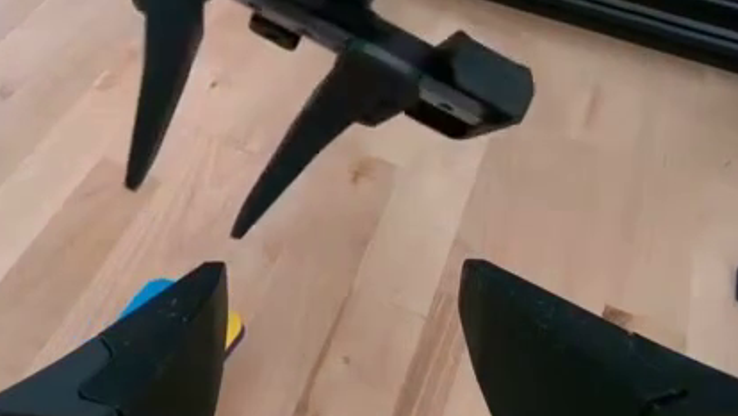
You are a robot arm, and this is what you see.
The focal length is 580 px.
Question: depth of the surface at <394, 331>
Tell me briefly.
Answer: Roughly 33.2 cm from the viewpoint.

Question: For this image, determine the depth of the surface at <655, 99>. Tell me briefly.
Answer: 46.6 cm.

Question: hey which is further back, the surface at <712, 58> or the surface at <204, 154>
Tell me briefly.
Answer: That's the surface at <712, 58>.

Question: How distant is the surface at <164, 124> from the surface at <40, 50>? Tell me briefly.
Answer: They're about 30.1 cm apart.

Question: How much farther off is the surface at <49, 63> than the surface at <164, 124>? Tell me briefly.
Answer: The surface at <49, 63> is farther by 21.4 cm.

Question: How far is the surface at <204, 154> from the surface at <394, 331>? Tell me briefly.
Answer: It's about 17.2 cm.

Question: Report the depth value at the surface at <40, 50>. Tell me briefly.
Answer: 41.6 cm.

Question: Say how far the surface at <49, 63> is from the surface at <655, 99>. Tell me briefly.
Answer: That's roughly 46.4 cm.

